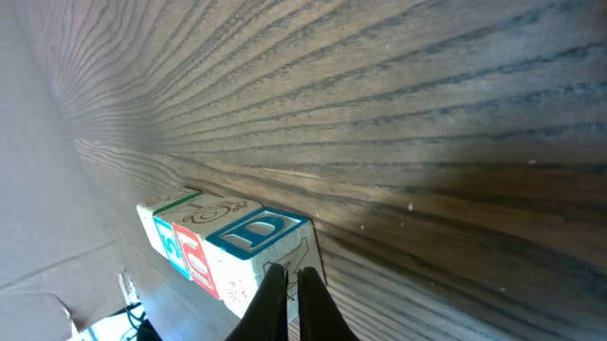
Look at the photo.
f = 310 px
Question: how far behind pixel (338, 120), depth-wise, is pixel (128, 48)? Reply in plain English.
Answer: In this image, pixel (128, 48) is behind pixel (338, 120) by roughly 100 millimetres.

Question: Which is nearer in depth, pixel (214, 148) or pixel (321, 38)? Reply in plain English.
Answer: Weighing pixel (214, 148) against pixel (321, 38) for camera distance, the nearer is pixel (321, 38).

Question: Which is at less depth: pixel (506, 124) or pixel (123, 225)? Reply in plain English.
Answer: Of pixel (506, 124) and pixel (123, 225), the shallower in depth is pixel (506, 124).

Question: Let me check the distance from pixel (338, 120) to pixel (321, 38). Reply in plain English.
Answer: The Euclidean distance from pixel (338, 120) to pixel (321, 38) measures 22 millimetres.

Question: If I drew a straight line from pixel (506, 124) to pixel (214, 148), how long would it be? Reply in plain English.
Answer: Between pixel (506, 124) and pixel (214, 148), the distance is 121 millimetres.

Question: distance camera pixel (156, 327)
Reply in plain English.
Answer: Pixel (156, 327) lies at roughly 610 millimetres from the camera.

